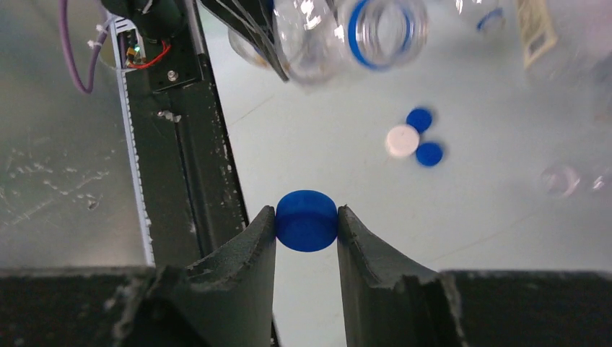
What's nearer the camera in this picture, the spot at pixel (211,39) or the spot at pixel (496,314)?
The spot at pixel (496,314)
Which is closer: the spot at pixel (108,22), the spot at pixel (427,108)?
The spot at pixel (427,108)
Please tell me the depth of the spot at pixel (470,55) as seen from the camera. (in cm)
About 40.9 cm
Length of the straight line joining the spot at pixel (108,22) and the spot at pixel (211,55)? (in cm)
About 17.3 cm
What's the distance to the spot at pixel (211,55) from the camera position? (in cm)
About 43.9 cm
